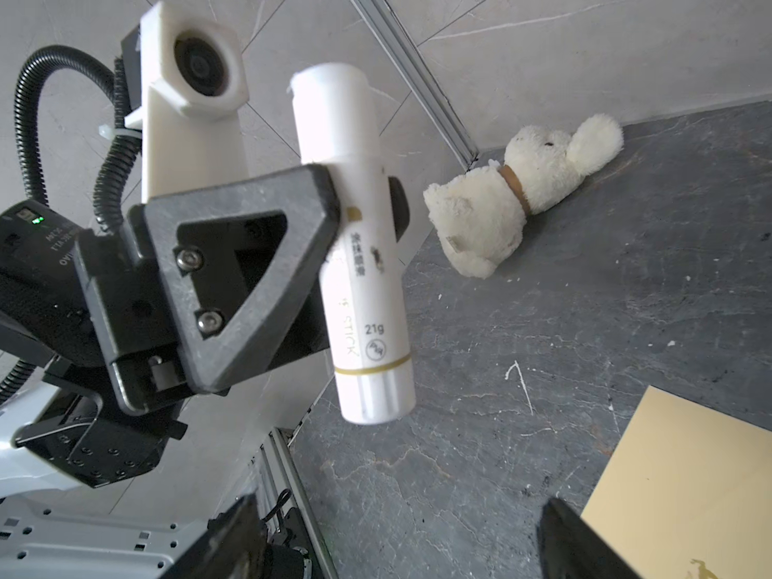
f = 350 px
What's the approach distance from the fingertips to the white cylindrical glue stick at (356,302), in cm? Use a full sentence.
The forward distance from the fingertips along the gripper's pointing direction to the white cylindrical glue stick at (356,302) is 2.5 cm.
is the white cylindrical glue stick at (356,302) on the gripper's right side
No.
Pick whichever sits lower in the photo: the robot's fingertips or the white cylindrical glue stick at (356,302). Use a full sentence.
In the photo, the robot's fingertips appear lower than the white cylindrical glue stick at (356,302).
